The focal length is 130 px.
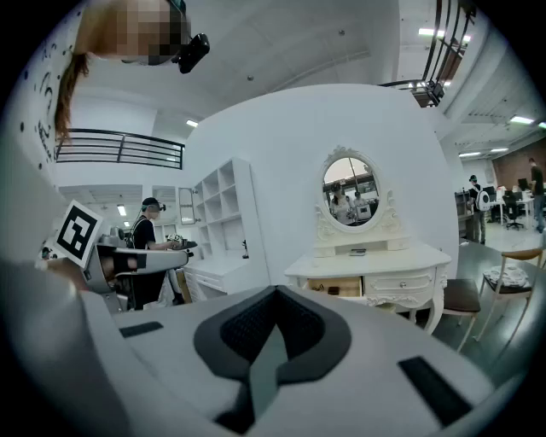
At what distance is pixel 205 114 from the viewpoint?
2680 mm

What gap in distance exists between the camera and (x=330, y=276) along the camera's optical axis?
25.66 inches

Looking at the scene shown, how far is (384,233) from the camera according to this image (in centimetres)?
79.1

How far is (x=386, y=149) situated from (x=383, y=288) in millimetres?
997

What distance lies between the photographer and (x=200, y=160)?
83.47 inches

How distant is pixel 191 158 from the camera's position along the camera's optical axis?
7.770ft

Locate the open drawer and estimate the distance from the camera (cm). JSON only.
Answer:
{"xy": [336, 288], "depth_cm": 68.4}

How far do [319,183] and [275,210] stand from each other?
1.733 ft

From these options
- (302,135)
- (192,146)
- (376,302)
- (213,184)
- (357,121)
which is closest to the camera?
(376,302)

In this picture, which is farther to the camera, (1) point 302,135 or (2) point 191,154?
(2) point 191,154

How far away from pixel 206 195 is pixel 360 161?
1.823 metres

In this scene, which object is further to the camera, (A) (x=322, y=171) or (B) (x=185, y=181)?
(B) (x=185, y=181)

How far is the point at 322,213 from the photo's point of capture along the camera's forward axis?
103.7 cm

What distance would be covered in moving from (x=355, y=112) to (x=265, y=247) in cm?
163.5

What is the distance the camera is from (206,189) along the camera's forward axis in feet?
5.415

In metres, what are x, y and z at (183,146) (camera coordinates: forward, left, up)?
(2.749, 2.451, 2.034)

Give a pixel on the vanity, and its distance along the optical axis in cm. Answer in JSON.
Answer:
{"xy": [366, 260], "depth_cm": 67.3}

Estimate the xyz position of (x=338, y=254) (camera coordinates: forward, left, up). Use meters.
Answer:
(0.917, -0.488, -0.254)

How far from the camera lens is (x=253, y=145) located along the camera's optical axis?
56.10 inches
